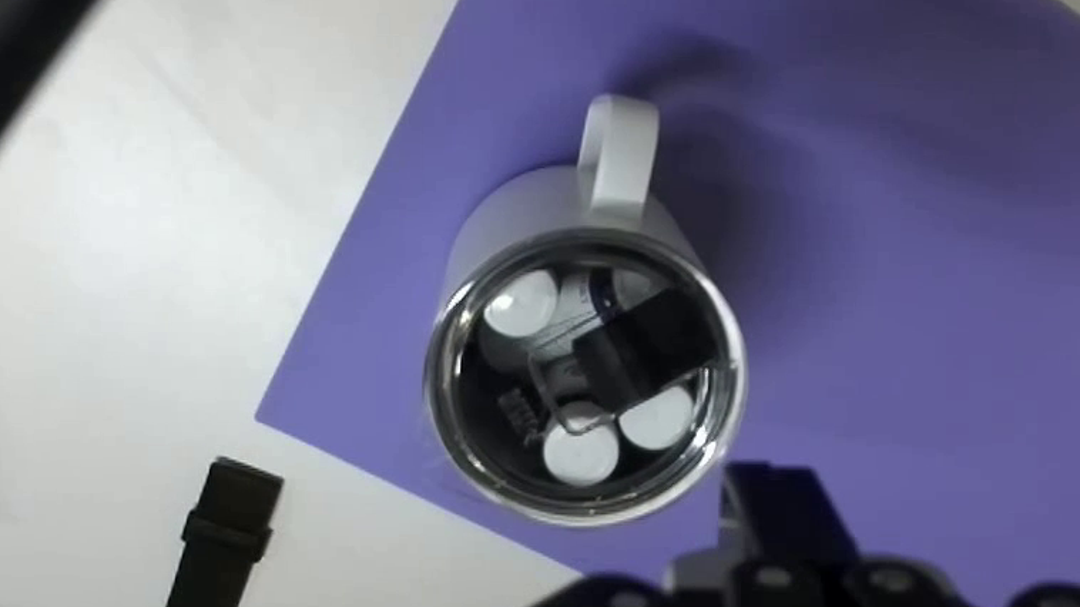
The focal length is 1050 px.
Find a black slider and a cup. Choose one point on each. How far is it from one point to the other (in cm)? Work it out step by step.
Black slider: at (647, 345), depth ≈ 28.3 cm
Cup: at (572, 250), depth ≈ 27.0 cm
Gap across the image ≈ 3.1 cm
Depth gap = 28.3 - 27.0 = 1.3 cm
Total distance = √(gap across the image² + depth gap²) = √(3.1² + 1.3²) = 3.4 cm
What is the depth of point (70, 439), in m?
0.381
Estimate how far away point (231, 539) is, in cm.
39.5
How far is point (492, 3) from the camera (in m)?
0.328
